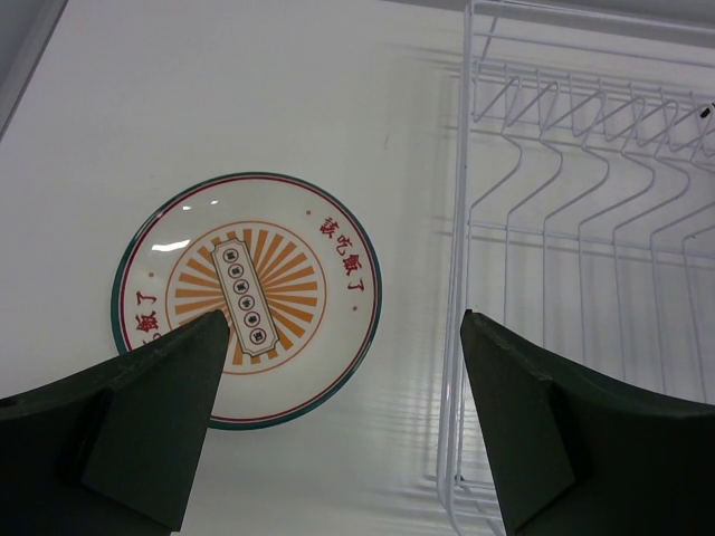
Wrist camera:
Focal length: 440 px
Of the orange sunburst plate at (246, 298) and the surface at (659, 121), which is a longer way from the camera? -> surface at (659, 121)
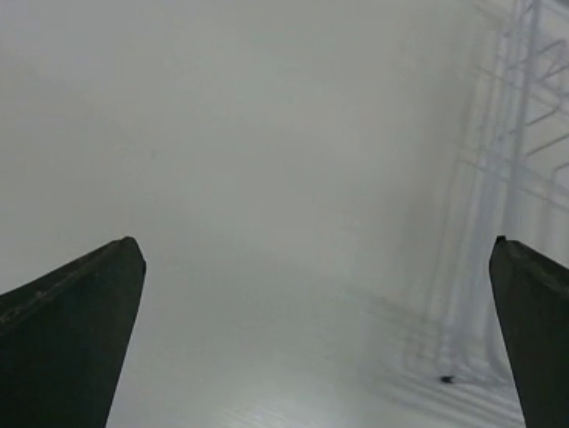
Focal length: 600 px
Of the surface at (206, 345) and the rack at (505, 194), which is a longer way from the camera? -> rack at (505, 194)
